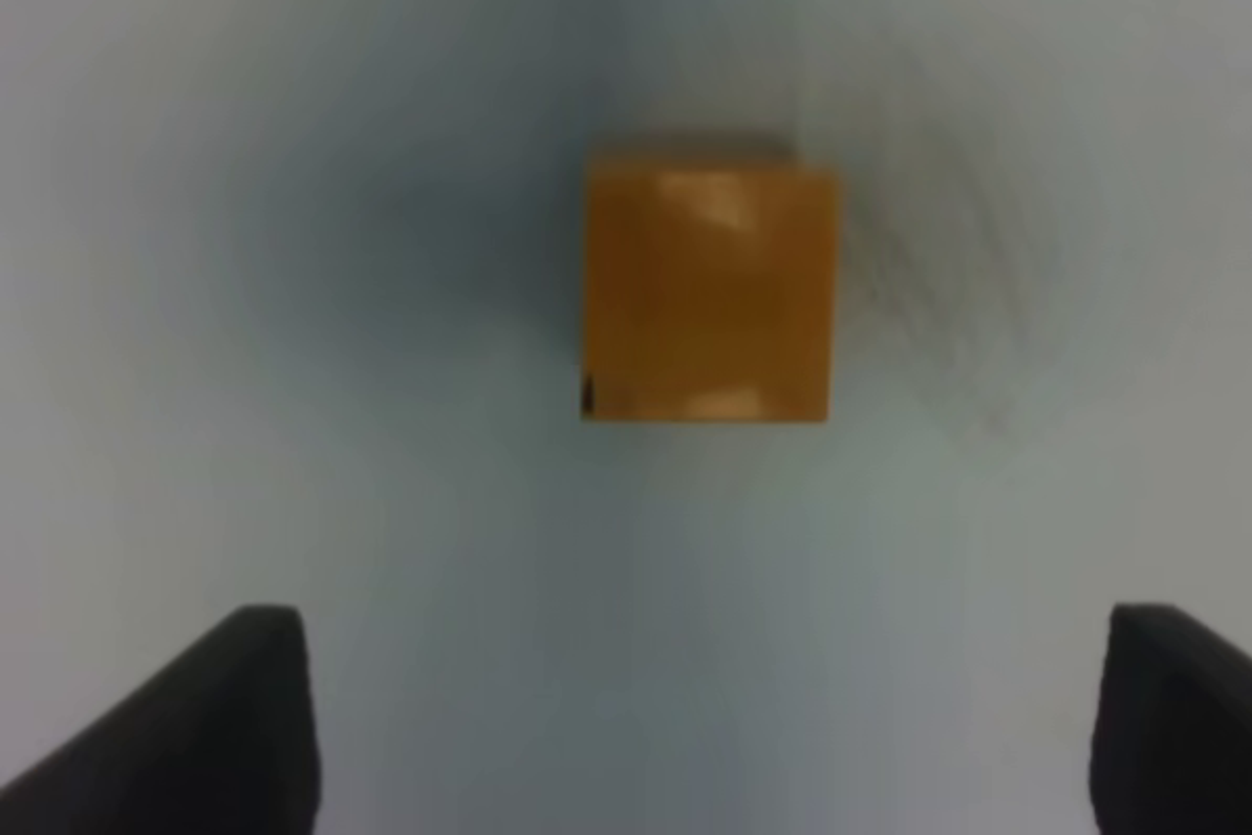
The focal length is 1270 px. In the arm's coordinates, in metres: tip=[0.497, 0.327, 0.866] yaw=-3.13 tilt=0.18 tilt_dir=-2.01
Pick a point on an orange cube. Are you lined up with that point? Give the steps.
Orange cube: at (709, 242)
Spot straight below the gripper: (657, 393)
Offset right in the picture ≈ 0.008 m
Offset up in the picture ≈ 0.025 m
Picture right, in the arm's axes = (cos(yaw), sin(yaw)) = (cos(-3.13), sin(-3.13)) = (-1.000, -0.012)
Picture up, in the arm's axes = (-sin(yaw), cos(yaw)) = (0.012, -1.000)
Move = offset right × picture right + offset up × picture up = 0.008 × (-1.000, -0.012) + 0.025 × (0.012, -1.000) = (-0.008, -0.025) m
Goal = tip + move = (0.497, 0.327) + (-0.008, -0.025) = (0.489, 0.302) m
Distance to move = √((-0.008)² + (-0.025)²) = 0.026 m
Lined up (within 0.02 m)? 0.026 ≥ 0.02, so no
